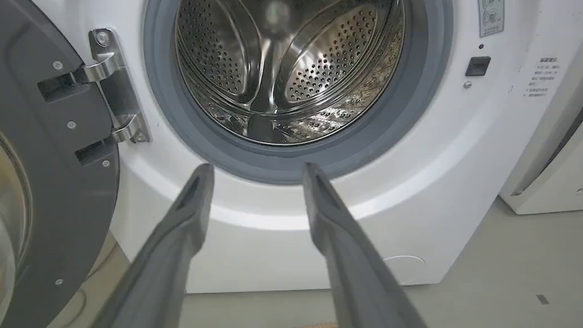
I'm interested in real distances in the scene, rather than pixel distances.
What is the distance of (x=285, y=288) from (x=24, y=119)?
52.0 centimetres

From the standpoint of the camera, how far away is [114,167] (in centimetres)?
29.6

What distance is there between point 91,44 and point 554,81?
513mm

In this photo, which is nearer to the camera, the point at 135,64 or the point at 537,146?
the point at 135,64

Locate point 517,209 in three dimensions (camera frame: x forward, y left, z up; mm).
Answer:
(769, -592, -119)

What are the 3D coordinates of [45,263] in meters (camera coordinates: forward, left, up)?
(0.271, 0.268, -0.109)

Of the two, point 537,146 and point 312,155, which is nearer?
point 312,155

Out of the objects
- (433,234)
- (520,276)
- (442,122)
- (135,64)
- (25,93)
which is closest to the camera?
(25,93)

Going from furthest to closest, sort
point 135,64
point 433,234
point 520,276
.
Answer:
1. point 520,276
2. point 433,234
3. point 135,64

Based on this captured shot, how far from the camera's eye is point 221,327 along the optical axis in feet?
1.79

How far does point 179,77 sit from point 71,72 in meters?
0.12

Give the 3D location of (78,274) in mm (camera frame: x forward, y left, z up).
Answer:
(309, 259, -136)

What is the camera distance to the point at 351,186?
43.1 centimetres

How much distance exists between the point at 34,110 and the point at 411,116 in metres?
0.40

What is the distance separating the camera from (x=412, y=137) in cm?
38.3

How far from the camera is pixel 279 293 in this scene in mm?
603

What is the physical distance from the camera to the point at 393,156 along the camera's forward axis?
400 mm

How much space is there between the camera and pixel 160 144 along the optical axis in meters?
0.35

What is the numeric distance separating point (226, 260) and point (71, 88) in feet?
1.21

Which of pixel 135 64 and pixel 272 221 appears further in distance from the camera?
pixel 272 221

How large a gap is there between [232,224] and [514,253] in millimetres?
689

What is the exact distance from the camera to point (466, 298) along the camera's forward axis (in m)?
0.61

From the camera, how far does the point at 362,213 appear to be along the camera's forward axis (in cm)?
44.7
